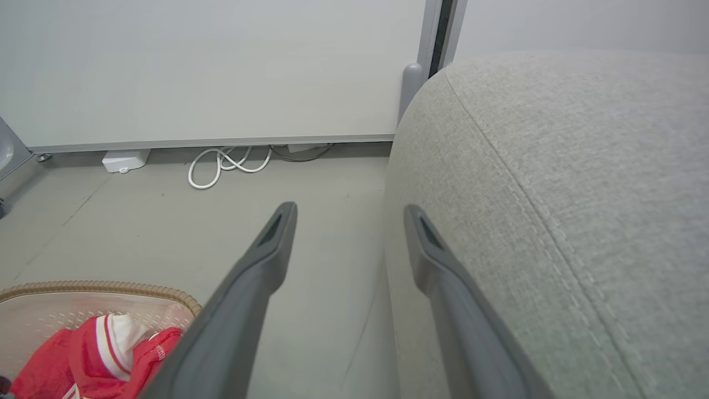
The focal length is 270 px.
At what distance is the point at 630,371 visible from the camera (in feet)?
0.249

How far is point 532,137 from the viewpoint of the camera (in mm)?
152

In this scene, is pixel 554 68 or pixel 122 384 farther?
pixel 122 384

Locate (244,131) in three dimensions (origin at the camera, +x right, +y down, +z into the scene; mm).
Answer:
(-249, -156, 629)

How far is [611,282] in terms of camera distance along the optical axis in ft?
0.300

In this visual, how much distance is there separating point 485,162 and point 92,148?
86.6 centimetres

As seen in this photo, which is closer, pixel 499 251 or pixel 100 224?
pixel 499 251

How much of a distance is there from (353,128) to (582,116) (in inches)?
20.40

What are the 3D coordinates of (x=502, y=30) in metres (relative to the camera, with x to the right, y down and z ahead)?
(0.286, -0.318, 0.502)

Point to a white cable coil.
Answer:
(221, 163)

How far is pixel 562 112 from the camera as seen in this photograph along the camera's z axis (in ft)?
0.518

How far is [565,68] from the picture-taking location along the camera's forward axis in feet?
0.658

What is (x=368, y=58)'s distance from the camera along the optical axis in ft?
1.743

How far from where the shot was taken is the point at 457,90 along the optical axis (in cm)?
22.9

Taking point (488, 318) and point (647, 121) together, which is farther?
point (647, 121)

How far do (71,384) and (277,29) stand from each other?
1.942 ft

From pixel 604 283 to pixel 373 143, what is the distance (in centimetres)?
70.2

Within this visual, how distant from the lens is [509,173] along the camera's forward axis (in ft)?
0.473

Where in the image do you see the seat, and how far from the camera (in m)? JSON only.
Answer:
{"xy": [581, 165], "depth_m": 0.126}
